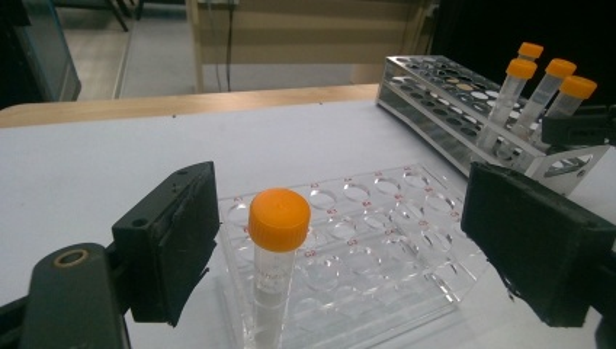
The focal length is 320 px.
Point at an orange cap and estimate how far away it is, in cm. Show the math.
Pixel: (279, 217)
Edge pixels: (273, 251), (284, 189)
Apparent size = sqrt((284 - 273)**2 + (251 - 189)**2) = 63 px
Physical size ~ 2.2 cm
Depth = focal length * physical size / apparent size = 320 * 2.2 / 63 = 11.2 cm
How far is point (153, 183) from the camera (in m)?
0.281
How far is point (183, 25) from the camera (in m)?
3.264
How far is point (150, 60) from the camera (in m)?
2.389
